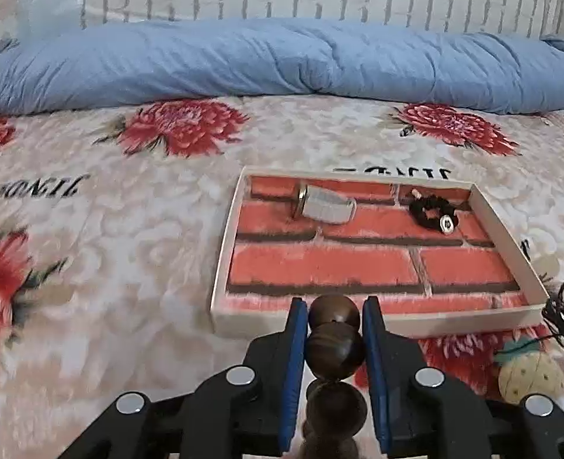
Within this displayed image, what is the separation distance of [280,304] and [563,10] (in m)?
1.629

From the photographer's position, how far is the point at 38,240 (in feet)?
1.270

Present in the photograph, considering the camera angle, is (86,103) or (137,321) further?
(86,103)

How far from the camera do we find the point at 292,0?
1010mm

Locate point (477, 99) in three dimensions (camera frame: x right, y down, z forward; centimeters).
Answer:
(49.6, -34.0, 79.2)

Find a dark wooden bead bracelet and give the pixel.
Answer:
(334,351)

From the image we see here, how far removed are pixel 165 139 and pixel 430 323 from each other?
510 millimetres

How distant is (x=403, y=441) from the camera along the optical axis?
0.197 feet

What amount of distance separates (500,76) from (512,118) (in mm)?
129

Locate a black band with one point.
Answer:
(431, 213)

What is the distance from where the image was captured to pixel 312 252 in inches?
15.45

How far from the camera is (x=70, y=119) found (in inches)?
27.36

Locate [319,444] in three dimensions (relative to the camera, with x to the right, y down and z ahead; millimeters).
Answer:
(11, 76, 112)

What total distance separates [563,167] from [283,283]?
2.235 feet

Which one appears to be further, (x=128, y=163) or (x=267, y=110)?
(x=267, y=110)

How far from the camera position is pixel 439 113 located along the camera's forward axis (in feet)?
2.541

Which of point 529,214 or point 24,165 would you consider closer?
point 529,214

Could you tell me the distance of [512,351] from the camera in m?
0.262

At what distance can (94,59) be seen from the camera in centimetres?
69.7

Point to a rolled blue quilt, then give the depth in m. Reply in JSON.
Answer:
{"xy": [288, 67], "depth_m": 0.749}

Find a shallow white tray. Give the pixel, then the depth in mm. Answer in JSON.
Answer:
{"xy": [223, 275], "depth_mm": 340}

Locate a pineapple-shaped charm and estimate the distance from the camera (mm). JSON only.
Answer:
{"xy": [530, 377], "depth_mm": 226}
